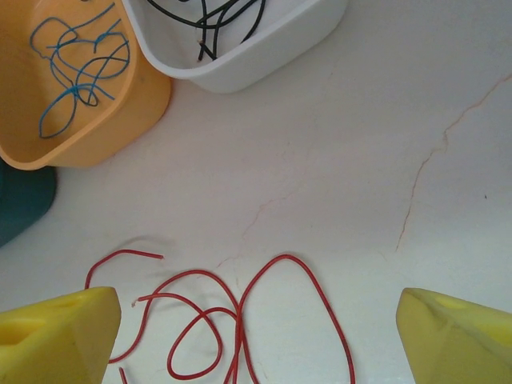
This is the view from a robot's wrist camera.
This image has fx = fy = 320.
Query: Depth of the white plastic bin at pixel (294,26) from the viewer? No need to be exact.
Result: 196 mm
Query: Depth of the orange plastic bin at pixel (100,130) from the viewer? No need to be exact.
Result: 244 mm
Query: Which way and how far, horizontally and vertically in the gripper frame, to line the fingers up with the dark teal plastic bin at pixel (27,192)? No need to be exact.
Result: left by 218 mm and down by 60 mm
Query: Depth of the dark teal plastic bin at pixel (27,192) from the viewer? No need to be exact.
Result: 295 mm
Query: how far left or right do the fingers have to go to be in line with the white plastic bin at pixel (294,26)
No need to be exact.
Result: right by 22 mm
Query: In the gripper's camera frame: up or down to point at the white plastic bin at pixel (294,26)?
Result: up
